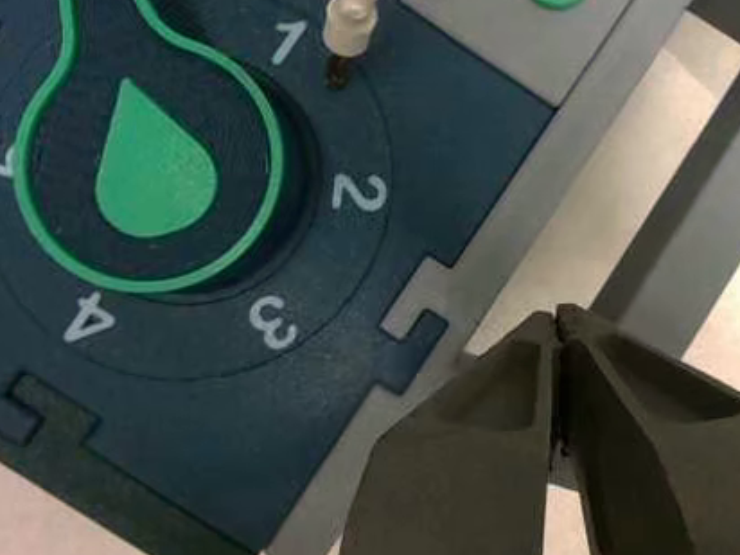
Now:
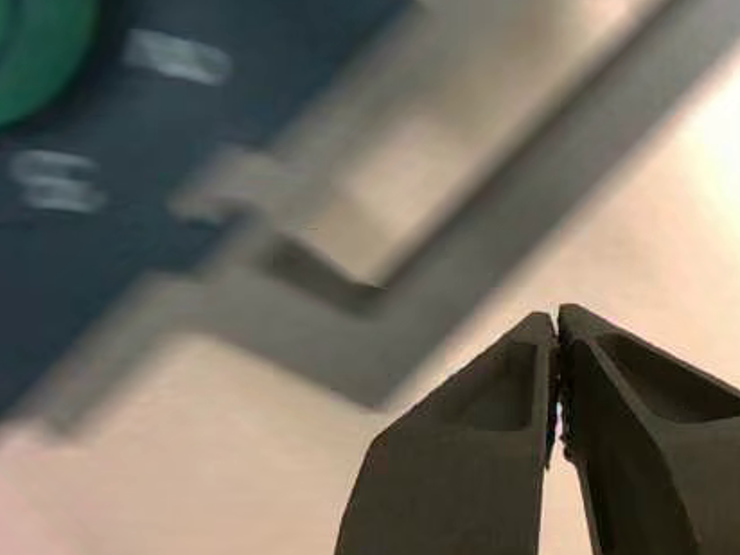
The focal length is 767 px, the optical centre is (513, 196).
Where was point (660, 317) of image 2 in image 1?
out of view
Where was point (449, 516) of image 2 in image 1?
on the gripper
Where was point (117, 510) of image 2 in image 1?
out of view
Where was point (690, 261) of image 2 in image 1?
out of view
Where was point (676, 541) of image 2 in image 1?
on the gripper
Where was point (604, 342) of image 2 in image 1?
on the gripper
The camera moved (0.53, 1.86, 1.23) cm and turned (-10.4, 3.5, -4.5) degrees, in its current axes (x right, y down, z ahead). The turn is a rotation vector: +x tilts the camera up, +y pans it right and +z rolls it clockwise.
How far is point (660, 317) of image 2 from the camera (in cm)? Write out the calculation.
Same point in image 1: out of view, so can't triangulate
Depth ≈ 24.0 cm
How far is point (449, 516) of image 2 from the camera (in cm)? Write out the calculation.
Same point in image 1: it moves with the camera, so can't triangulate
Depth ≈ 7.1 cm
